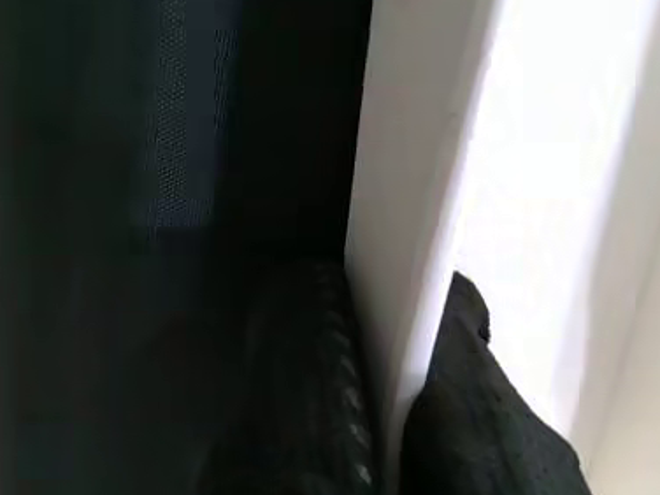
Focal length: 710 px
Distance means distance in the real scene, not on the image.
How far off is the spot at pixel x=627, y=267 from the spot at pixel x=580, y=383?
~3.0cm
From the camera's viewpoint, is the spot at pixel x=469, y=107 closer in than the spot at pixel x=580, y=383?
Yes
Need the farther of the spot at pixel x=627, y=267 and the spot at pixel x=297, y=358 from the camera.
The spot at pixel x=627, y=267
Identify the one closer to the camera: the spot at pixel x=58, y=48 or the spot at pixel x=638, y=306.
The spot at pixel x=58, y=48
